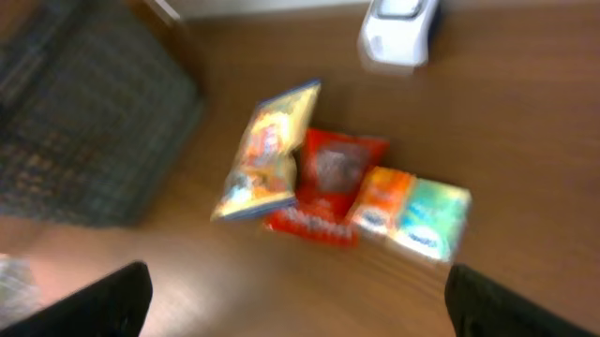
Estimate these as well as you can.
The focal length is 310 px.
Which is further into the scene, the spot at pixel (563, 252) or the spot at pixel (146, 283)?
spot at pixel (563, 252)
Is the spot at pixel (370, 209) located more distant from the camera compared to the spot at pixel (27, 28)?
no
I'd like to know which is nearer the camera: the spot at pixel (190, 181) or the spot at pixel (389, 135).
spot at pixel (389, 135)
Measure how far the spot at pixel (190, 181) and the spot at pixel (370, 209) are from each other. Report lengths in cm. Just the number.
35.9
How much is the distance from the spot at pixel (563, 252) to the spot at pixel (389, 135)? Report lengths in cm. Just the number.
21.5
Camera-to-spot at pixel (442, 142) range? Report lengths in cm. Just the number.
36.7
